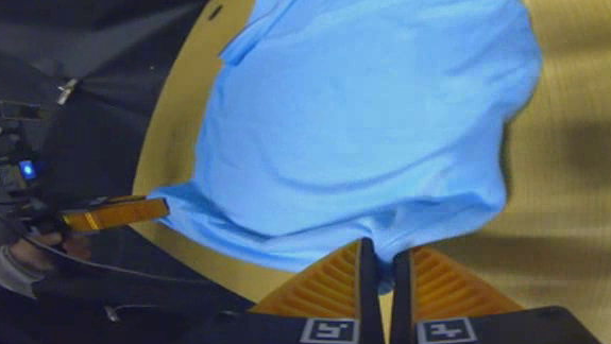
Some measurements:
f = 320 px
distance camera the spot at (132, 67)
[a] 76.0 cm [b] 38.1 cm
a
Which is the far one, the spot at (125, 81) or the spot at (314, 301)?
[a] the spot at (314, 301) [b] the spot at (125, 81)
b
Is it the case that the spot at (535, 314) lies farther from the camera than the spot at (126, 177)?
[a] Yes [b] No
b
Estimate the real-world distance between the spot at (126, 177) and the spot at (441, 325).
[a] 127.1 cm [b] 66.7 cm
a
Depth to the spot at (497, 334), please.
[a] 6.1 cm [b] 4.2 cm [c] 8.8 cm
a
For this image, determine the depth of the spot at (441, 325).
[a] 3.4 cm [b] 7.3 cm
b
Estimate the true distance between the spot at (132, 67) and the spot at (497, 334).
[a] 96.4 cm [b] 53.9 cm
a
